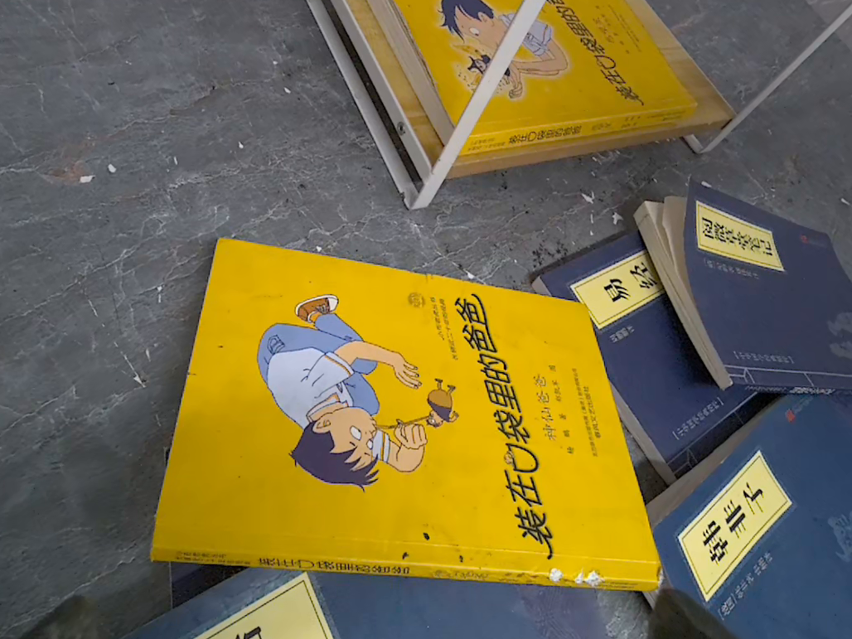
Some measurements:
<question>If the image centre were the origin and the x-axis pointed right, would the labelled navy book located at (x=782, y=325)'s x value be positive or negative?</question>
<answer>positive</answer>
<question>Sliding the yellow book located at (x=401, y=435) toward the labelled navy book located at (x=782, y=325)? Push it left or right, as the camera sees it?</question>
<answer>right</answer>
